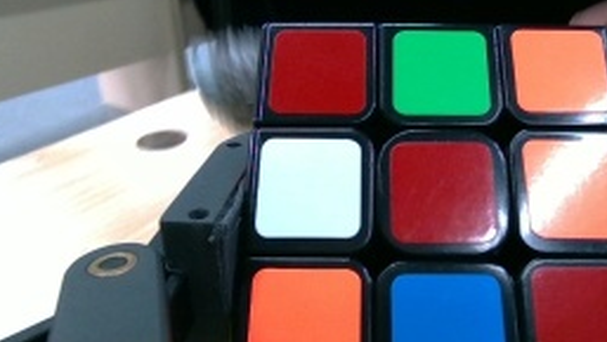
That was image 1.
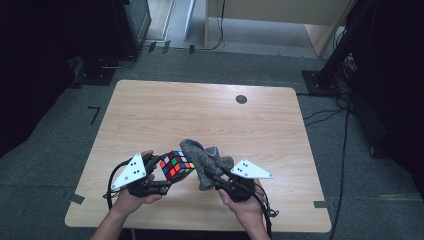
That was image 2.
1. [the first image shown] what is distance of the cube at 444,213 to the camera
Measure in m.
Around 0.077 m.
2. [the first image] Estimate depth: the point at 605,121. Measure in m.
Around 0.079 m.
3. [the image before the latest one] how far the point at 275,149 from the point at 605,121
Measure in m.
Close to 0.055 m.
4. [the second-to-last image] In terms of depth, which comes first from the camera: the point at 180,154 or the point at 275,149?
The point at 275,149 is closer to the camera.
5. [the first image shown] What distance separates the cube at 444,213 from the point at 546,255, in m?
About 0.016 m.
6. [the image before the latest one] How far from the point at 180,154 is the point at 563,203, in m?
They're about 0.458 m apart.
